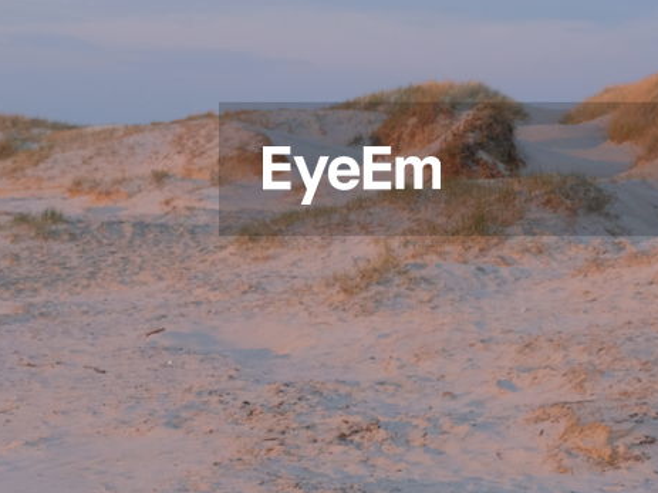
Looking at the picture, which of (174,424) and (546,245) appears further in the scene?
(546,245)

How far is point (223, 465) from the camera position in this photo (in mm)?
6601

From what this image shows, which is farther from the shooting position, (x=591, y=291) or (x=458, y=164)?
(x=458, y=164)

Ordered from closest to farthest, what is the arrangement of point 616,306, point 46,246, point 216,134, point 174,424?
point 174,424 < point 616,306 < point 46,246 < point 216,134

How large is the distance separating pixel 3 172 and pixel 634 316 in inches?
470

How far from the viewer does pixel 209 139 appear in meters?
17.7

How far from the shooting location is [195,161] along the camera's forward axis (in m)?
17.3

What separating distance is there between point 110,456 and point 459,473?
64.9 inches

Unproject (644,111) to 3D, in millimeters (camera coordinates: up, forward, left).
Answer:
(1743, 18852, -4077)

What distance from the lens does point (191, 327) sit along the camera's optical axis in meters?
10.0

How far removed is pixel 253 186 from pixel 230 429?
9.21 metres

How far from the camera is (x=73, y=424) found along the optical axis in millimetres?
7607

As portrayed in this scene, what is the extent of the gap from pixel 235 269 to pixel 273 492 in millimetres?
5851

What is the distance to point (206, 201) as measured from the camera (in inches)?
618

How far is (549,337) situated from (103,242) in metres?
5.88

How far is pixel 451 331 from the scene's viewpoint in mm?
9122

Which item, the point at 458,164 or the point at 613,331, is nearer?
the point at 613,331

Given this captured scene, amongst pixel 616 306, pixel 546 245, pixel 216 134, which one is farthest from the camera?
pixel 216 134

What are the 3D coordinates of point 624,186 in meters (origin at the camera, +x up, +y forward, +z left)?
(0.53, 13.21, -2.67)

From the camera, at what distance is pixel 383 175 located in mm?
16249

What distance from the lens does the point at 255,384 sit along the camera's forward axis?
8261 mm

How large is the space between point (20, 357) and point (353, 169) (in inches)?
305

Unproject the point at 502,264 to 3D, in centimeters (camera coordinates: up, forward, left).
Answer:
(-14, 1084, -127)
